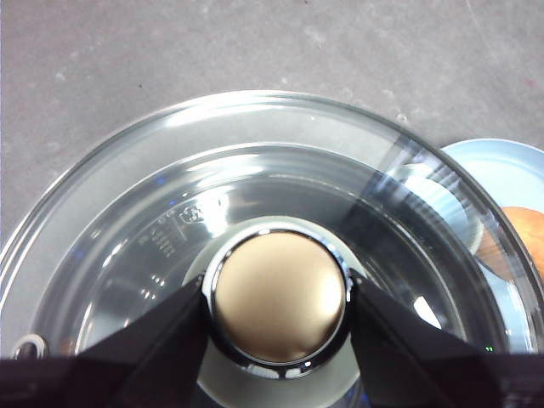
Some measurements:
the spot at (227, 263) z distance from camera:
4 inches.
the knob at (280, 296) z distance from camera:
4 inches.
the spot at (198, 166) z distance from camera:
7 inches.
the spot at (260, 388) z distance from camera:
4 inches.
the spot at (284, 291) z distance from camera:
4 inches.
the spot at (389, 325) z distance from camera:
4 inches.
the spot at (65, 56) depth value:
17 inches.
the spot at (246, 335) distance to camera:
4 inches.
